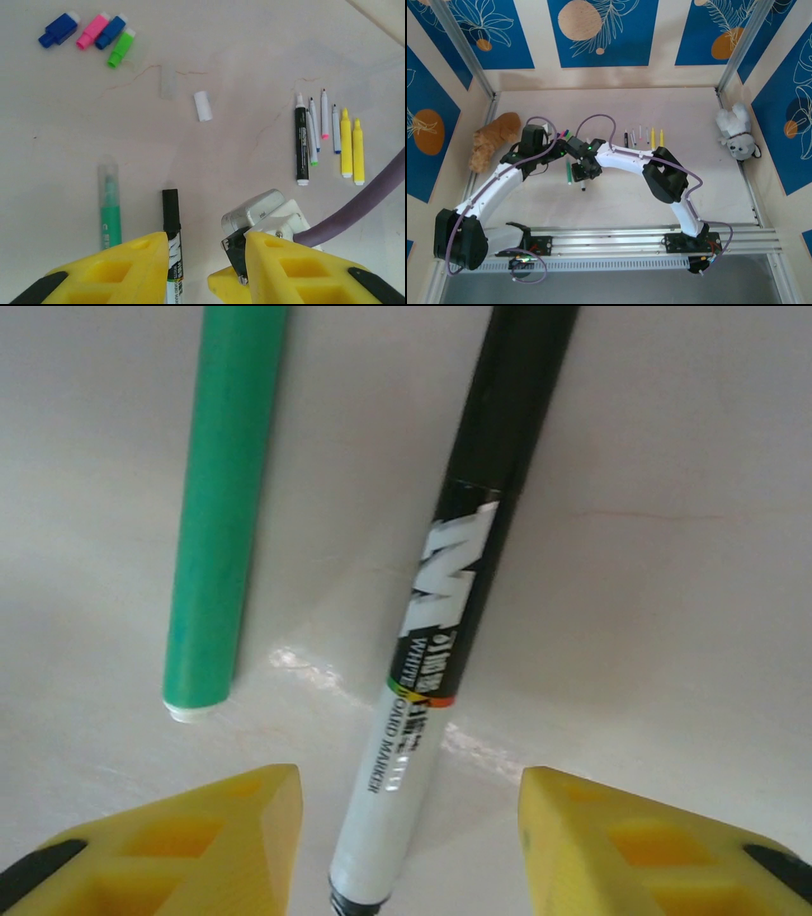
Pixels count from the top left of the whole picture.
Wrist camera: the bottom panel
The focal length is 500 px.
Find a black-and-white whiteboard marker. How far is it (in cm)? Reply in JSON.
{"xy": [425, 674], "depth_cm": 10.0}
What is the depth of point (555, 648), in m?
0.108
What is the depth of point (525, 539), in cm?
10.3
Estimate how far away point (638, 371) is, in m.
0.091
